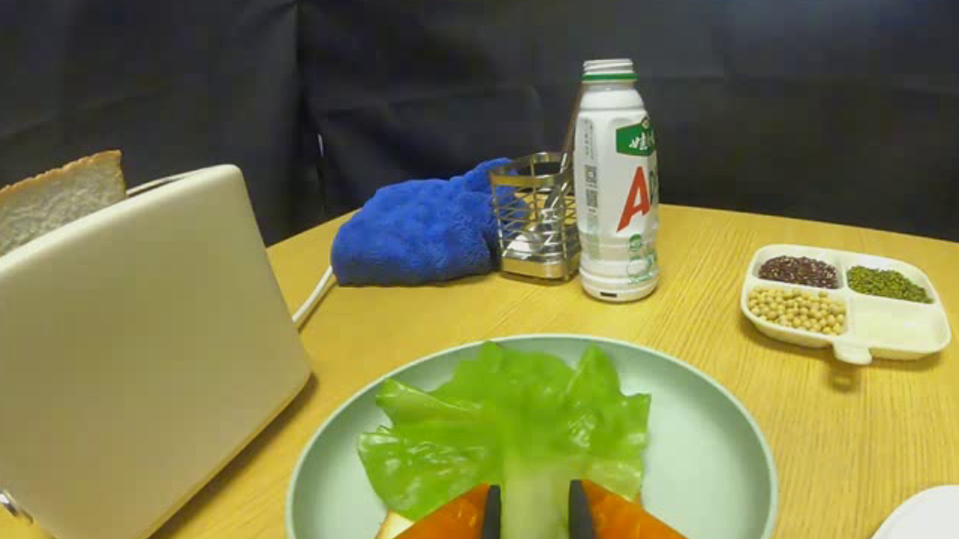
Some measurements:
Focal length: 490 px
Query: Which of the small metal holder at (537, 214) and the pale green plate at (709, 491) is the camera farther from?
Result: small metal holder
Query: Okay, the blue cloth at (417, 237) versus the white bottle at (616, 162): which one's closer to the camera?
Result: white bottle
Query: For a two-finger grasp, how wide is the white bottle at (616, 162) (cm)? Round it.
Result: 6
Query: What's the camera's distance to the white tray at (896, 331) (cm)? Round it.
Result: 28
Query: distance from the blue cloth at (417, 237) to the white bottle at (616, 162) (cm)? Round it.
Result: 20
